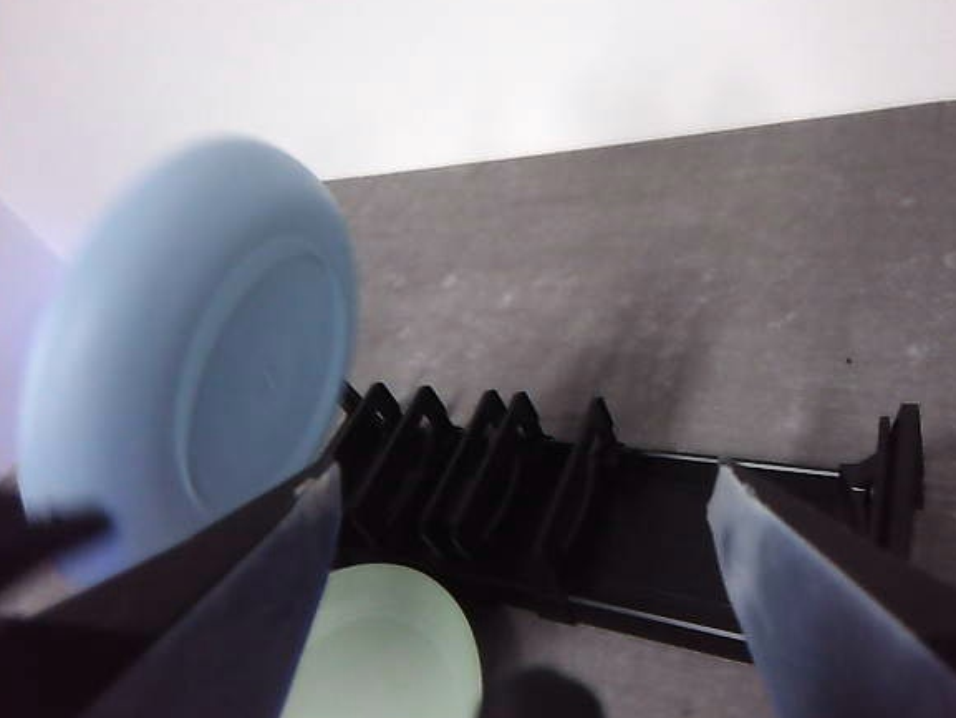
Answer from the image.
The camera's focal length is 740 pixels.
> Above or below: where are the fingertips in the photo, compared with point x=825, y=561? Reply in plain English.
In the photo, the fingertips are above point x=825, y=561.
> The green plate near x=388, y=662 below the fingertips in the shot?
Yes.
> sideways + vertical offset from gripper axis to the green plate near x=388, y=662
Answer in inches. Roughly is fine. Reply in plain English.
To center the green plate near x=388, y=662 on the tool axis, the gripper moves 3 inches to the left and 11 inches down.
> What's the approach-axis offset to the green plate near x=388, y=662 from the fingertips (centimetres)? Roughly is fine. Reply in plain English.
The green plate near x=388, y=662 lies ahead of the gripper tips, along the gripper axis, by 24 centimetres.
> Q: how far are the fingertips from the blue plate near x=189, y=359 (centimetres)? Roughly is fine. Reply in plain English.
The gap from the gripper tips to the blue plate near x=189, y=359 is around 20 centimetres.
